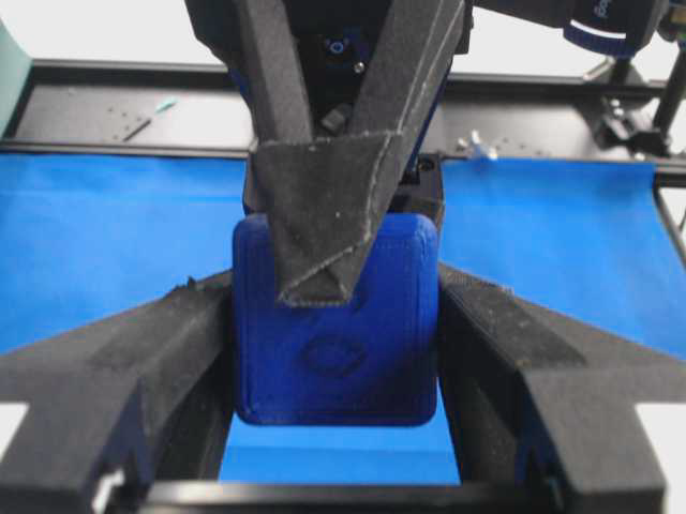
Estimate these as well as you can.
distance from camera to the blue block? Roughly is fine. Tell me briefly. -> Approximately 137 mm.
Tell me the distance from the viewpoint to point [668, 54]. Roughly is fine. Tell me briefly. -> Looks like 868 mm.
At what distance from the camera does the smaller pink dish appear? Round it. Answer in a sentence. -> I can't spot any smaller pink dish.
